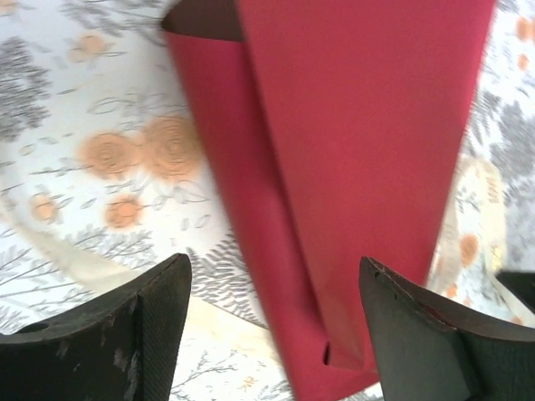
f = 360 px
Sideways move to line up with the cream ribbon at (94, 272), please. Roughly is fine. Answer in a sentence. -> Seen from the wrist camera, the cream ribbon at (94, 272) is offset from the fingertips by 0.12 meters to the left.
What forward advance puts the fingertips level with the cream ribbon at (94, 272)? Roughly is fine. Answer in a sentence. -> Along the gripper's pointing direction, the cream ribbon at (94, 272) lies ahead of the fingertips by 0.04 meters.
